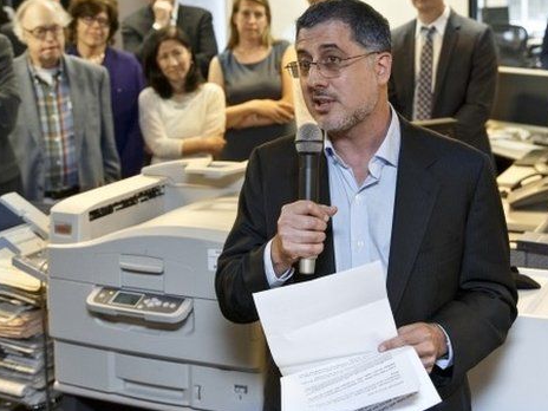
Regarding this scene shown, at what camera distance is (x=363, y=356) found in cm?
177

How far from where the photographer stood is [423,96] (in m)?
4.59

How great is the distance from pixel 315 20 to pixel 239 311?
0.51 m

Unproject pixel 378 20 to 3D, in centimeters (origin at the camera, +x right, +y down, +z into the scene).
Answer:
(18, -31, 184)

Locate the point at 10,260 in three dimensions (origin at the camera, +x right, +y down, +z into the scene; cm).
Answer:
(-74, 15, 308)

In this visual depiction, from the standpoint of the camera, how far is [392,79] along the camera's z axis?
465cm

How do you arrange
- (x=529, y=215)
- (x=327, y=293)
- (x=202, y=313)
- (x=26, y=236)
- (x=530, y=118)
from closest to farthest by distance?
(x=327, y=293)
(x=202, y=313)
(x=26, y=236)
(x=529, y=215)
(x=530, y=118)

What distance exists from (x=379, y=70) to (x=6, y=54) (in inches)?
74.6

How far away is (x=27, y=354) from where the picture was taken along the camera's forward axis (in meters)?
2.96

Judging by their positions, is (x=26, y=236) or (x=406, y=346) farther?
(x=26, y=236)

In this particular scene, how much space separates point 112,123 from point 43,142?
389 millimetres

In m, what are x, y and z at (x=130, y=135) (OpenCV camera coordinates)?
(-0.60, -0.30, 4.60)

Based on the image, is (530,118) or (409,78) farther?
(530,118)

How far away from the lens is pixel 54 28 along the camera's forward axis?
3879 millimetres

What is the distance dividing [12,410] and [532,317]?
5.55 feet

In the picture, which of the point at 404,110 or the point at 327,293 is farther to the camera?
the point at 404,110

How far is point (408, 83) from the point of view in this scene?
4.61 metres

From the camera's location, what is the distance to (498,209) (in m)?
1.92

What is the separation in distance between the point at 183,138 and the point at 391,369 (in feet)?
9.13

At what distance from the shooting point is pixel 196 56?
5647 millimetres

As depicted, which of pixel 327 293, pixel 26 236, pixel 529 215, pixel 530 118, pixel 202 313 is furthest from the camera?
pixel 530 118

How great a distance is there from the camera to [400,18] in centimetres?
959

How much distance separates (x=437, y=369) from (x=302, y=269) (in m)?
0.32
